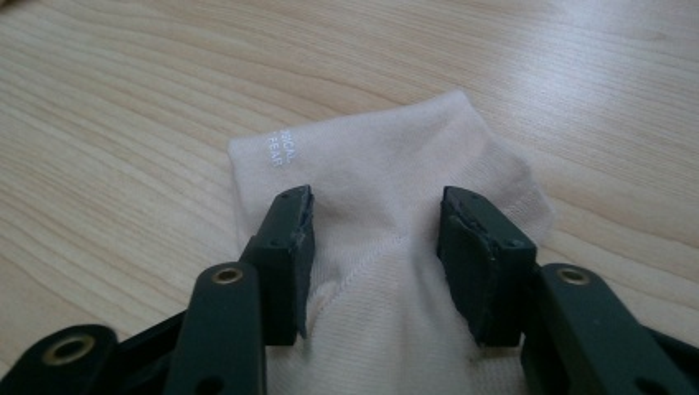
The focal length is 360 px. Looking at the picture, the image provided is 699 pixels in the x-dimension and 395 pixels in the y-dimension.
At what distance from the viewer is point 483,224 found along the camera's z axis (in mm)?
77

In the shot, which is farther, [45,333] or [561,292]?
[45,333]

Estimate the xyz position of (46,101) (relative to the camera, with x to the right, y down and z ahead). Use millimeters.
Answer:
(-123, -39, 145)

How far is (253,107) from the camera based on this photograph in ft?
0.469

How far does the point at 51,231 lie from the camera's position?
115 mm

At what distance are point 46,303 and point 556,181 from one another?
167mm

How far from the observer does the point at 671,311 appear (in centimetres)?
10.3

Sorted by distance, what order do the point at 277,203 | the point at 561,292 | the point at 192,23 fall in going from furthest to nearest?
1. the point at 192,23
2. the point at 277,203
3. the point at 561,292

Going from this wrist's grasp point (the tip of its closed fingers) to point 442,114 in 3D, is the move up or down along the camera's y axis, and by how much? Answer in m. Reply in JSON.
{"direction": "up", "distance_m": 0.033}

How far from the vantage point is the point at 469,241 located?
0.256ft

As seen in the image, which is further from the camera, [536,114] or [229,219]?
[536,114]

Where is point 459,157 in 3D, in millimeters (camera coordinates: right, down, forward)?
(34, -12, 109)

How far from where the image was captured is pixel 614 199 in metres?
0.122

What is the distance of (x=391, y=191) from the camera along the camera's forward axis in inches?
3.95

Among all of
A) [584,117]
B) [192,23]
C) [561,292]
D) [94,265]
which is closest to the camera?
[561,292]

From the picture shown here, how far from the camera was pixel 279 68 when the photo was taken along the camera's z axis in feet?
0.508

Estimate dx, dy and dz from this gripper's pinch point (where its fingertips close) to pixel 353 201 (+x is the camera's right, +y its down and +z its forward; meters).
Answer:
(-0.008, -0.005, -0.014)

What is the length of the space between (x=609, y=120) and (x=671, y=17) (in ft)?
0.283

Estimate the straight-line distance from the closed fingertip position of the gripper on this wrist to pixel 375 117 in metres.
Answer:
0.032

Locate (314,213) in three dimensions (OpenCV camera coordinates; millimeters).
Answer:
(-9, 4, 98)

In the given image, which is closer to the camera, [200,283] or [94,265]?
[200,283]

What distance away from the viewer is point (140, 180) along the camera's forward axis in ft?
0.412

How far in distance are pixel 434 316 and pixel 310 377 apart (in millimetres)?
31

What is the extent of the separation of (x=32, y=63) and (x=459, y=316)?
7.87 inches

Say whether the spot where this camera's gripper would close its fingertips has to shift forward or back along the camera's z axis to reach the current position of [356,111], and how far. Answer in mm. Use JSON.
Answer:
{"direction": "forward", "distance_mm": 30}

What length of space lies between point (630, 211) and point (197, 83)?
0.557ft

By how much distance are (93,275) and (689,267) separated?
183 mm
